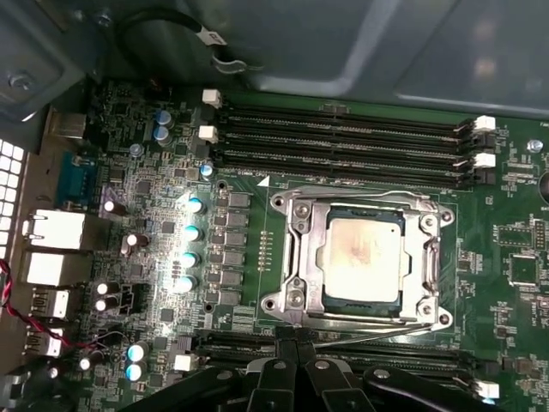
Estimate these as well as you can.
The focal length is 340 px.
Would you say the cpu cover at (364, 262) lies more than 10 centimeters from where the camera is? Yes.
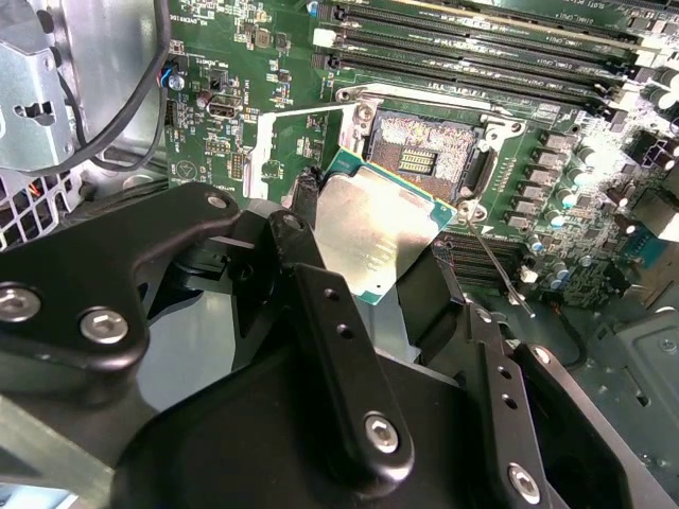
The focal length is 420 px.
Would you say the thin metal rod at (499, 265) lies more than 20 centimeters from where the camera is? Yes.
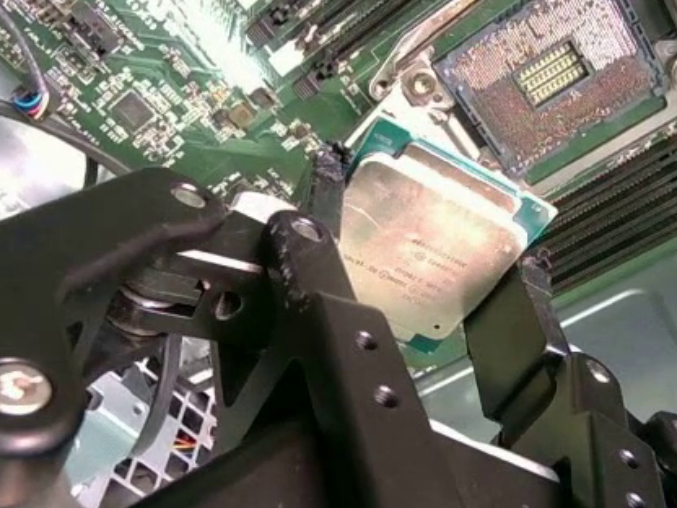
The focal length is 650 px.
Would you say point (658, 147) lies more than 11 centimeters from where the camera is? Yes.
